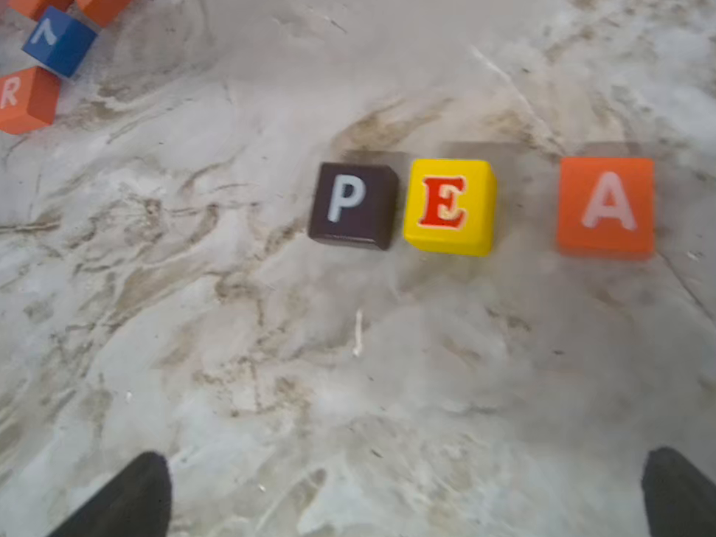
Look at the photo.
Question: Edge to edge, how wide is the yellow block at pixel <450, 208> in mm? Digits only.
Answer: 31

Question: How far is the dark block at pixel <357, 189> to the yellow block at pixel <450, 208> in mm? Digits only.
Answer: 40

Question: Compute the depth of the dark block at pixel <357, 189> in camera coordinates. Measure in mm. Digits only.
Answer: 192

